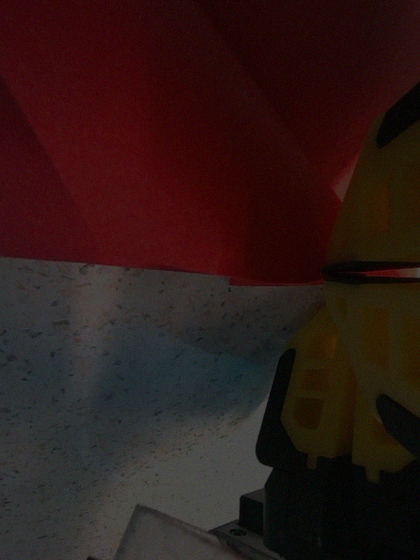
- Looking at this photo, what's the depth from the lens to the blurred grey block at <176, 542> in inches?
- Somewhere near 2.0 inches.
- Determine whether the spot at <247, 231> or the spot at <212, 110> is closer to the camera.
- That would be the spot at <212, 110>.
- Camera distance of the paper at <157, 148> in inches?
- 3.0 inches from the camera.
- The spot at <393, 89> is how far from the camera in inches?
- 3.2 inches, roughly.
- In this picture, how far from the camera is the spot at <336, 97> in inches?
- About 3.1 inches from the camera.
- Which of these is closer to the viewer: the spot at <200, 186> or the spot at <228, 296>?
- It's the spot at <200, 186>.
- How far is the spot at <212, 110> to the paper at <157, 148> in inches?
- Somewhere around 0.6 inches.
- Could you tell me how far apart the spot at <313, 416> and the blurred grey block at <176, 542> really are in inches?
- About 2.8 inches, straight-line.
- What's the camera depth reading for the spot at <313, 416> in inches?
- It's about 4.4 inches away.
